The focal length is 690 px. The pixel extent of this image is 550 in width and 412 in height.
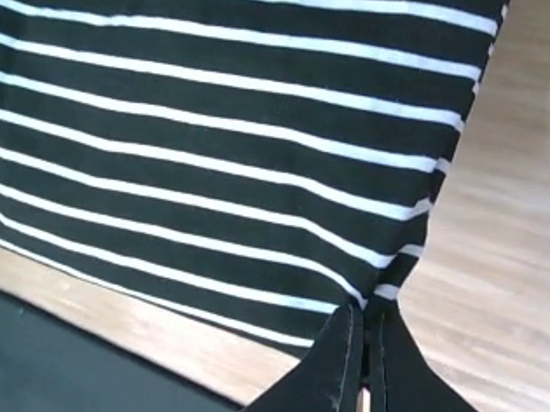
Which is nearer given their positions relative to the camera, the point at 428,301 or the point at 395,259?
the point at 395,259

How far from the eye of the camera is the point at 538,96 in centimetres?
18.3

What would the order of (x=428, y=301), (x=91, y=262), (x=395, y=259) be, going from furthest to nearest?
(x=428, y=301) → (x=91, y=262) → (x=395, y=259)

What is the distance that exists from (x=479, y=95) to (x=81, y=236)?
0.119 m

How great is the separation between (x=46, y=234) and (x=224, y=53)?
76mm

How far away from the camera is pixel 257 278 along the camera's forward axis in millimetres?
170

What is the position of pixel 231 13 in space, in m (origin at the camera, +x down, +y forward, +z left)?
(-0.047, 0.173, 0.010)

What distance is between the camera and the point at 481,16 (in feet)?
0.469

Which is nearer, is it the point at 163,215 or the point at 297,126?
the point at 297,126

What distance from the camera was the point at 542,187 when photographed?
19.2 centimetres

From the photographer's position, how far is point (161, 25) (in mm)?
185

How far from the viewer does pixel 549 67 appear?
179 mm

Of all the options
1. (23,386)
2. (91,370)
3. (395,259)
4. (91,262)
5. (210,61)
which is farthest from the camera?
(23,386)

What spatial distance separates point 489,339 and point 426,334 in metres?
0.024

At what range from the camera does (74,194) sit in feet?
0.645

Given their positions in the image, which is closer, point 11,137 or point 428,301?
point 11,137

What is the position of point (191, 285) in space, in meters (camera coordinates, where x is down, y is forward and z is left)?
(0.021, 0.181, 0.021)

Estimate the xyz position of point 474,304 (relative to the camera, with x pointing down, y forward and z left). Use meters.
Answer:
(0.033, 0.222, -0.067)

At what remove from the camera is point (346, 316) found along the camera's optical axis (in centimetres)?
12.8

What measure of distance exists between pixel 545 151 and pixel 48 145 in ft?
0.457

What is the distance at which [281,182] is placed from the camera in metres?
0.164

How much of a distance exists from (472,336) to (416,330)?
0.022 metres
